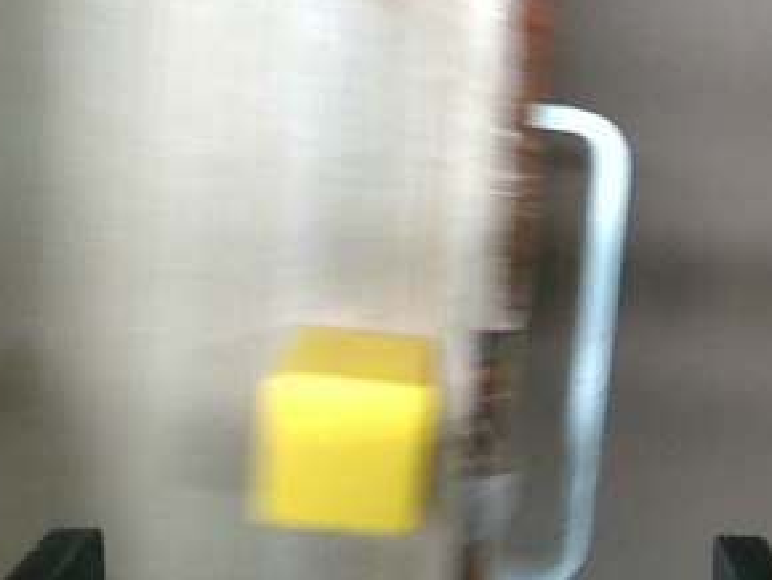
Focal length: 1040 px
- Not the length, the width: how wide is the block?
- 5.5 cm
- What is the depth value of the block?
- 31.5 cm
